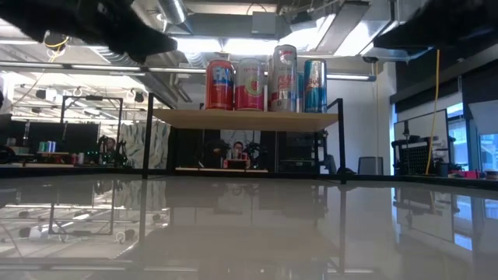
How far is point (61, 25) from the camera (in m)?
0.362
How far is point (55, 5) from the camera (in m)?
0.352
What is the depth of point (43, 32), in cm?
38.7
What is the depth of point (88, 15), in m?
0.294
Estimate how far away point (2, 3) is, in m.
0.357
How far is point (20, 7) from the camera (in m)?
0.367
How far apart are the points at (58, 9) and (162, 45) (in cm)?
14.3
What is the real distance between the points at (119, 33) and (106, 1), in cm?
4.9
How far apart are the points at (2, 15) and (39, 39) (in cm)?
5.0
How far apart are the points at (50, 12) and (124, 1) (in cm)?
9.9
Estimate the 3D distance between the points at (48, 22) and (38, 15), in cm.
1.4
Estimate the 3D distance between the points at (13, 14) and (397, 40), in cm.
54.2
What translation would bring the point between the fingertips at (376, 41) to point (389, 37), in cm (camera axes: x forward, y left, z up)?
-1.4, -1.1, 0.0
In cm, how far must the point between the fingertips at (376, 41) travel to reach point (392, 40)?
2.1
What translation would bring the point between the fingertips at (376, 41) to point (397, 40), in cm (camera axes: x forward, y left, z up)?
-1.7, -2.0, -0.4
